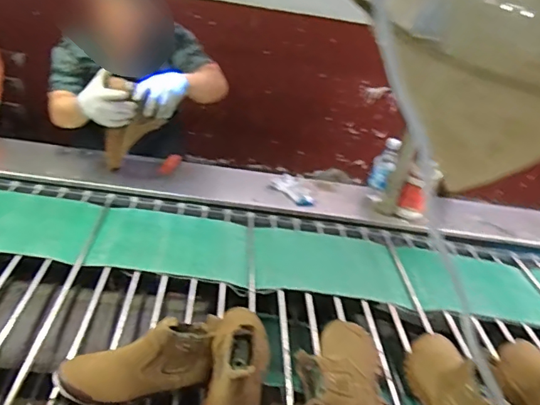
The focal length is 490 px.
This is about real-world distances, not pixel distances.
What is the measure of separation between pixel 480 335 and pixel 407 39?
97.2 cm

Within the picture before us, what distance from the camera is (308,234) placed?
143.5 cm

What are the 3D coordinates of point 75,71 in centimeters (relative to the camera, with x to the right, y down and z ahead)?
(-61.0, -40.8, 152.5)

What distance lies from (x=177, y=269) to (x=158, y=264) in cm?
4.8

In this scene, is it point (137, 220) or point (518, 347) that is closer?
point (518, 347)

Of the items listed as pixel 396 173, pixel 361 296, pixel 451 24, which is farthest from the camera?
pixel 396 173

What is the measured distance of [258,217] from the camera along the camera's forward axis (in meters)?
1.453

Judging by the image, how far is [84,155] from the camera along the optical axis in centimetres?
147.1

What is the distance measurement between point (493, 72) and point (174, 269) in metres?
0.914

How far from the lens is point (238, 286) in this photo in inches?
45.97

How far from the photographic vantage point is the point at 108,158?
142.9 centimetres

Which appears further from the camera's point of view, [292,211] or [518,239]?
[518,239]

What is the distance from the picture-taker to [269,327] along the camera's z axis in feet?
4.521

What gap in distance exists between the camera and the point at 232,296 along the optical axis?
116.0cm

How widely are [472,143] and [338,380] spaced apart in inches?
22.91

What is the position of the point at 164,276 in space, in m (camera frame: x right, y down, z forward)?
(-0.250, 0.175, 1.139)

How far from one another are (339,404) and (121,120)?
942 mm

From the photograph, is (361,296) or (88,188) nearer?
(361,296)

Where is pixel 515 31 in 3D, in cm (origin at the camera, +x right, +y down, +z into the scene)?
(17.9, -12.5, 38.2)

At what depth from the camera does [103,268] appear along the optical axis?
1.114 metres

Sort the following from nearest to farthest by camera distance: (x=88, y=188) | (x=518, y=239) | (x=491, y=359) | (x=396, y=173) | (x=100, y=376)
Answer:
1. (x=100, y=376)
2. (x=491, y=359)
3. (x=88, y=188)
4. (x=396, y=173)
5. (x=518, y=239)

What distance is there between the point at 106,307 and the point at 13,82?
88.8 centimetres

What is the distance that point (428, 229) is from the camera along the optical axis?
1.598 meters
